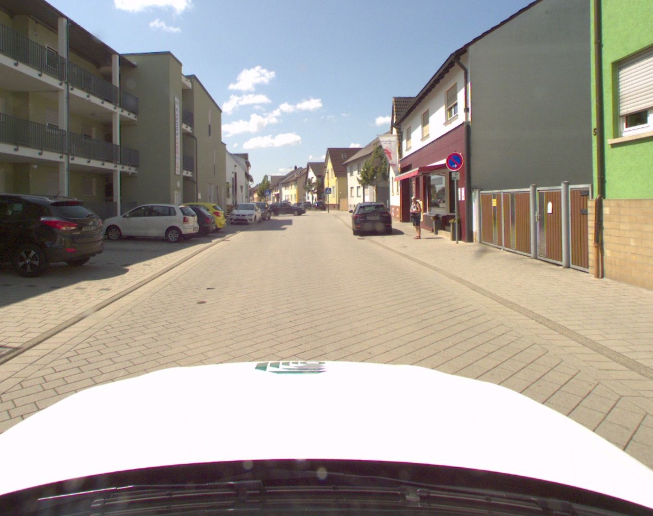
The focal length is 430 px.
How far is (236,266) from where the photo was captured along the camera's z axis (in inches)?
390

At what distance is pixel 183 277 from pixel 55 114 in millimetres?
15781

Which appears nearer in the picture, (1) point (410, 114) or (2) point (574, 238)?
(2) point (574, 238)

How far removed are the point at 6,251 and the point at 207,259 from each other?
4534 millimetres

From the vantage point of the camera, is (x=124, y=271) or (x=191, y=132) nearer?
(x=124, y=271)

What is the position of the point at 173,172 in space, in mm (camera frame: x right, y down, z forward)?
(-9191, -5008, 24393)

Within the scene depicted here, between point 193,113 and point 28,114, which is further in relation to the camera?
point 193,113

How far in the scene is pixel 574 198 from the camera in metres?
9.03

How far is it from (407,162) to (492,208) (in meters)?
12.9

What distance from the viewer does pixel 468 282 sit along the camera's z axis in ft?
27.0

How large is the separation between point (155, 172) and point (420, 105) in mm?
15344

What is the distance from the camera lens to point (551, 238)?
10.1m

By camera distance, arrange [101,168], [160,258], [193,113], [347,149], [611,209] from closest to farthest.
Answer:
[611,209] → [160,258] → [101,168] → [193,113] → [347,149]

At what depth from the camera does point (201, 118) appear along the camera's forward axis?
29701 millimetres

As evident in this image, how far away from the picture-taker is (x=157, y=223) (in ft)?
52.2

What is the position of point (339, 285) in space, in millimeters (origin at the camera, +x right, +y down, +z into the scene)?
(173, 446, 7718)

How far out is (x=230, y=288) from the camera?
7.41m

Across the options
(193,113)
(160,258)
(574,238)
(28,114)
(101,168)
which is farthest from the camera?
(193,113)

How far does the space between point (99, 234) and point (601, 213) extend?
10.1 meters

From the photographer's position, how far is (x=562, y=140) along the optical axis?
14.6 metres

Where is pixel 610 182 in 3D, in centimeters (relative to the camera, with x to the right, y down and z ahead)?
(487, -134, 788)

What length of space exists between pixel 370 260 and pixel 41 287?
7.26 metres

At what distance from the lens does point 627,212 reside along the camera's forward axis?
7507 mm
